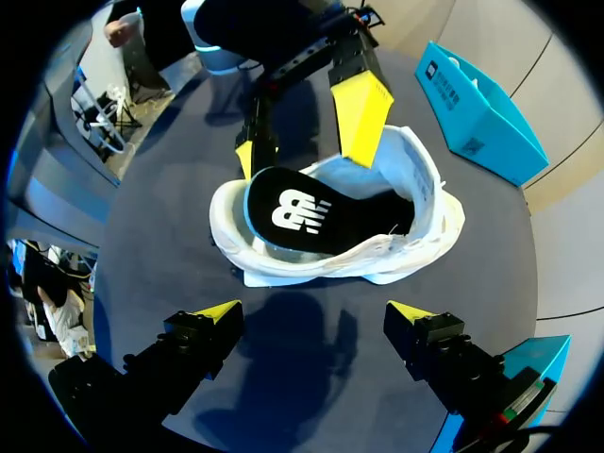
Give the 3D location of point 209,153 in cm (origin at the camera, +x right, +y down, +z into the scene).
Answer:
(-16.7, -12.4, 26.4)

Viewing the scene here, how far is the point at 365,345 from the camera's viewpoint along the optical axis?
0.20 m

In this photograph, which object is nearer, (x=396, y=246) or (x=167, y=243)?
(x=396, y=246)

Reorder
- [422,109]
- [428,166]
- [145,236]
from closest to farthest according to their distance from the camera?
[428,166] → [145,236] → [422,109]

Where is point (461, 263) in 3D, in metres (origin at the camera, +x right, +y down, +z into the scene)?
(0.225, 0.048, 0.242)

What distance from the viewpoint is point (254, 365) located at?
0.608 feet

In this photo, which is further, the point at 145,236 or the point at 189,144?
the point at 189,144

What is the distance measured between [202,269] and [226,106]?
0.30 metres

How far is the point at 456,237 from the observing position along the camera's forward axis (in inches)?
7.80

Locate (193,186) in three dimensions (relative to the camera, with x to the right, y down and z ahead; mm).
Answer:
(-176, -67, 246)

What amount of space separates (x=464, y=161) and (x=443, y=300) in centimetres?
29.0

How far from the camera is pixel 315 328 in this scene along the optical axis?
0.20m

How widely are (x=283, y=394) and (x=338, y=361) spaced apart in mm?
79

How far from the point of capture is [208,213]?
235 millimetres

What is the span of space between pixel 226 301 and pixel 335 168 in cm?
18.5

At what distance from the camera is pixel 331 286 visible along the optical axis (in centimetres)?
22.1

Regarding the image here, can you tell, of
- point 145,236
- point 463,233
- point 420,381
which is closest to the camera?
point 420,381

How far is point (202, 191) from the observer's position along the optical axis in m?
0.24

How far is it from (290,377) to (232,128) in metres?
0.37

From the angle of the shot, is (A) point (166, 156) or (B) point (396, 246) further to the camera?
(A) point (166, 156)

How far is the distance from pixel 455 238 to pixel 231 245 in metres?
0.24

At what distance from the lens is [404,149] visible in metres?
0.10

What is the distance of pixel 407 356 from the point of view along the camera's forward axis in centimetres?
7.1
